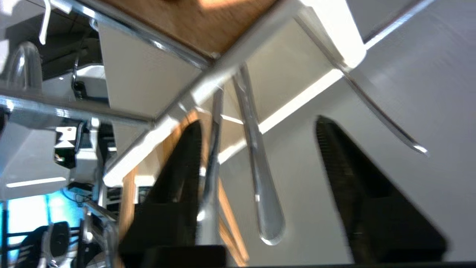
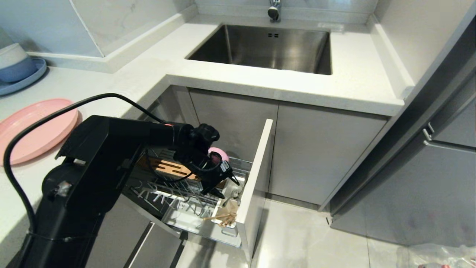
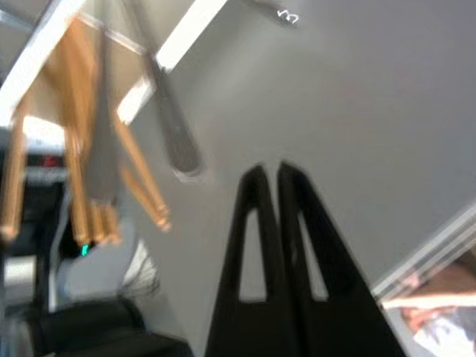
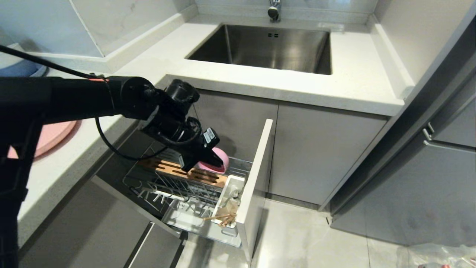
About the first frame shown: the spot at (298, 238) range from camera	0.494 m.
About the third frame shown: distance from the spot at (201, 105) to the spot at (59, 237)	0.672 m.
